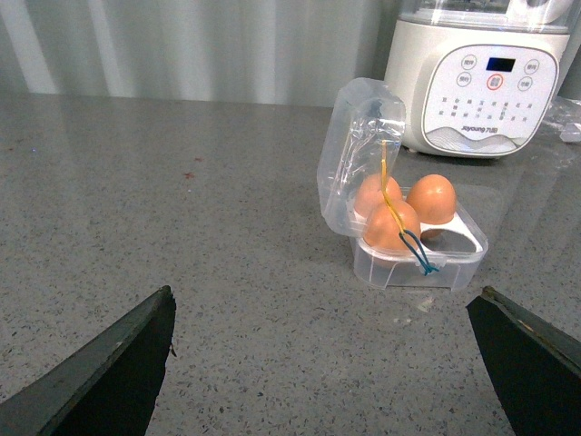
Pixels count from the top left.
Operator: Which way to the white kitchen appliance seen at 477,82 from the tool tip, left or right?
Robot: Right.
Operator: Forward gap along the tool axis between gripper tips and the white kitchen appliance seen at 477,82?
Robot: 37.8 centimeters.
